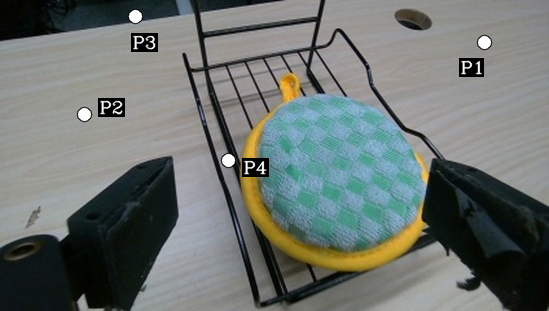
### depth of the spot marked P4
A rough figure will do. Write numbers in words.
nine inches

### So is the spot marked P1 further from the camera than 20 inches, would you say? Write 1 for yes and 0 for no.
0

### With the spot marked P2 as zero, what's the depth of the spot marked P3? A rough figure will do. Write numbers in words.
forty-three inches

